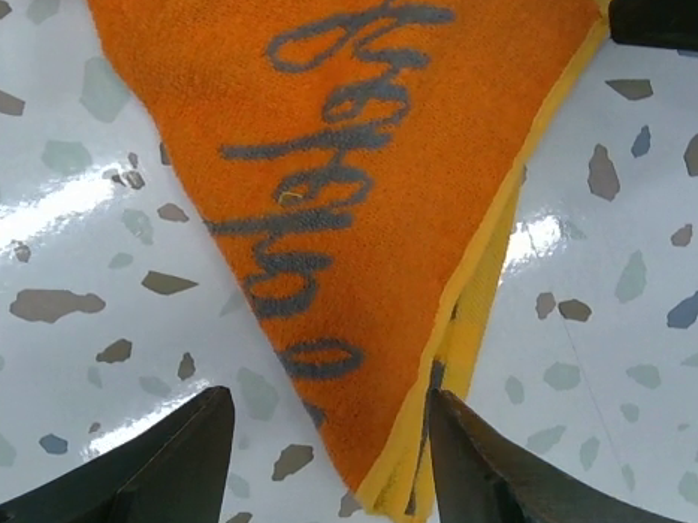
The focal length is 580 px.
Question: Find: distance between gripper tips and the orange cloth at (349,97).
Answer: Estimated at 10.4cm.

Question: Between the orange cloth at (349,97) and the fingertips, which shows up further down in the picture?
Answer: The fingertips are further down in the picture.

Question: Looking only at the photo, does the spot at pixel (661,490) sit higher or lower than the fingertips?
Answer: In the photo, the spot at pixel (661,490) appears lower than the fingertips.

